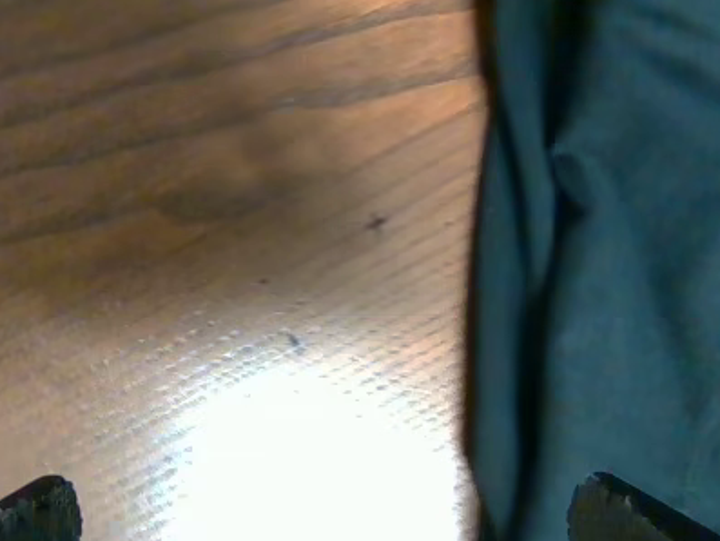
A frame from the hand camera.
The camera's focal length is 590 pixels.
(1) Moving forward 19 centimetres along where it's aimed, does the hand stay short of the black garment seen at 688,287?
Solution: No
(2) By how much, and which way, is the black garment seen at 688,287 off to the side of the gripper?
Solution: 11.3 centimetres right
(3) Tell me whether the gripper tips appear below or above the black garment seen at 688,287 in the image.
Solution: Below
